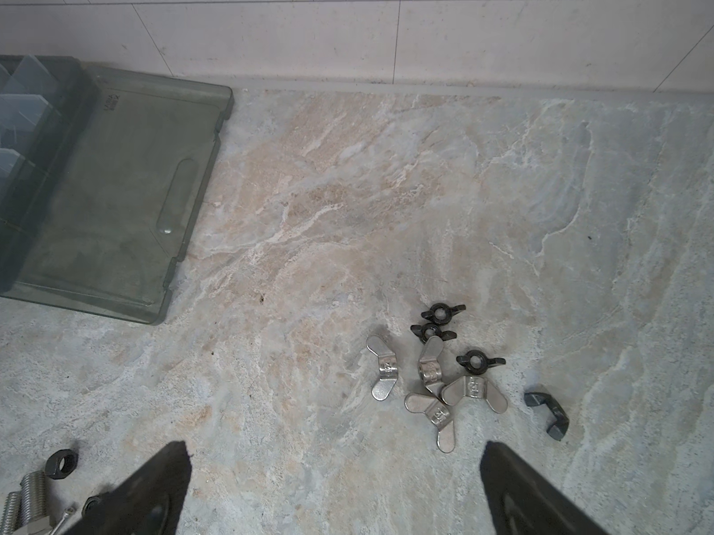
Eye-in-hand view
Need the farther of the spot at pixel (374, 312) and the spot at pixel (192, 106) from the camera.
the spot at pixel (192, 106)

What's the distance to the spot at pixel (666, 180) from the camera position? Answer in cm.
33.6 centimeters

camera to the spot at pixel (41, 484) distance pls
Answer in cm.
25.1 centimeters

